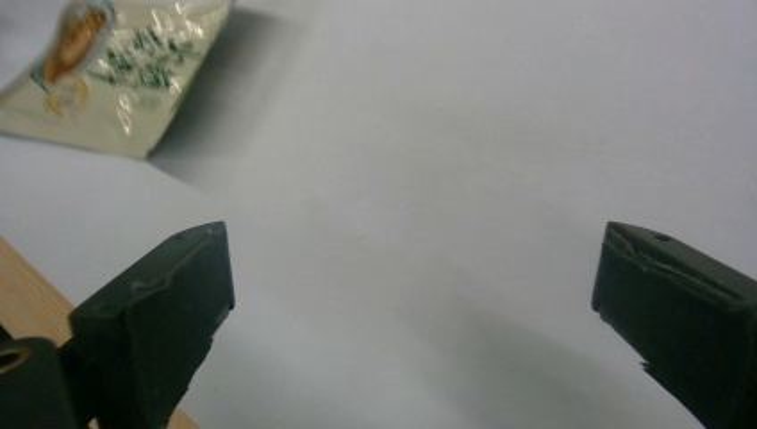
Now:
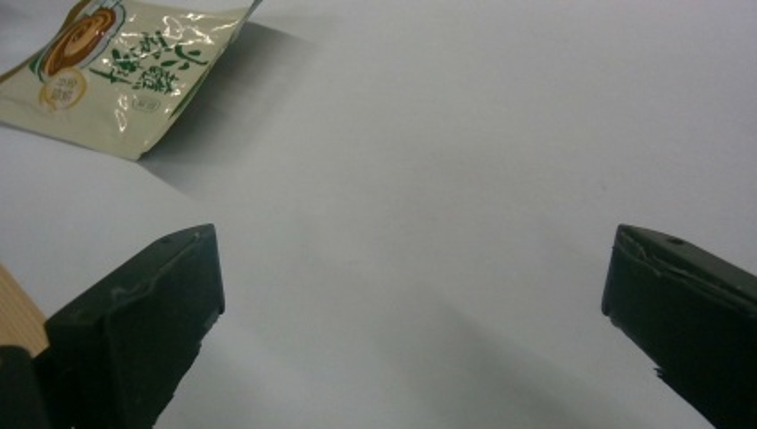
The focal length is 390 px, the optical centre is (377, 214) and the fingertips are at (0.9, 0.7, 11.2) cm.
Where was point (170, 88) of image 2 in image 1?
[167, 83]
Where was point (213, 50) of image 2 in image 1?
[204, 40]
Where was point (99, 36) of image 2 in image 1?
[91, 37]
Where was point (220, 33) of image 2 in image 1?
[209, 20]
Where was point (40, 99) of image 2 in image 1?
[46, 107]
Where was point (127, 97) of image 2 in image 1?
[128, 96]
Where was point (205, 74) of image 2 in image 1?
[199, 66]
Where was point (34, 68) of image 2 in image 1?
[35, 77]
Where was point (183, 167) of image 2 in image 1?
[188, 160]
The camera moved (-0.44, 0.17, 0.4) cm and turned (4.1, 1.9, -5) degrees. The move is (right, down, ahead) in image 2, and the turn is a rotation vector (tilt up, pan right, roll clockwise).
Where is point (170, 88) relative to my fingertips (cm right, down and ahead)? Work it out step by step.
In image 1: (167, 83)
Lens distortion: small
With the camera's turn undone = (167, 83) rotated by (-4.1, -1.9, 5) degrees = (166, 93)
Disparity in y = 93 - 88 = 5 px, too small to triangulate
Depth ≈ 22.3 cm
Right of the camera ≈ -12.0 cm
Down from the camera ≈ -7.3 cm
From the fingertips = (right, down, depth) - fingertips = (-12.0, -7.3, 22.3) - (0.9, 0.7, 11.2) = (-12.9, -8.0, 11.1) cm
Would closing now pinch that exact spot? no
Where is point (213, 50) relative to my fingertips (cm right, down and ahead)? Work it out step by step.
In image 1: (204, 40)
Lens distortion: small
With the camera's turn undone = (204, 40) rotated by (-4.1, -1.9, 5) degrees = (208, 56)
Disparity in y = 56 - 50 = 6 px, too small to triangulate
Depth ≈ 23.9 cm
Right of the camera ≈ -10.2 cm
Down from the camera ≈ -10.1 cm
From the fingertips = (right, down, depth) - fingertips = (-10.2, -10.1, 23.9) - (0.9, 0.7, 11.2) = (-11.1, -10.8, 12.7) cm
Would closing now pinch that exact spot? no
